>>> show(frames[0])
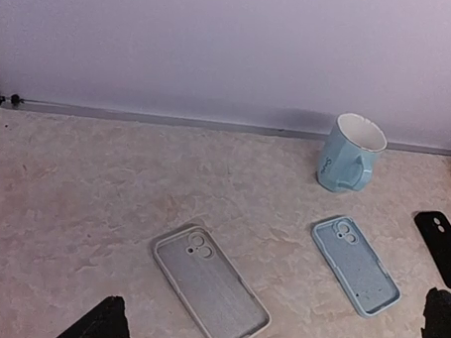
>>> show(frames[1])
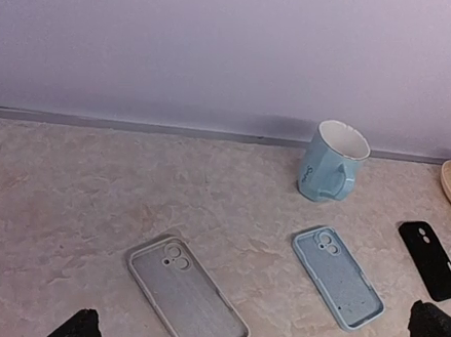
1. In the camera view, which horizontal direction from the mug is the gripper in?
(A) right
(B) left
B
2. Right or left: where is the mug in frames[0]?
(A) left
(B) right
B
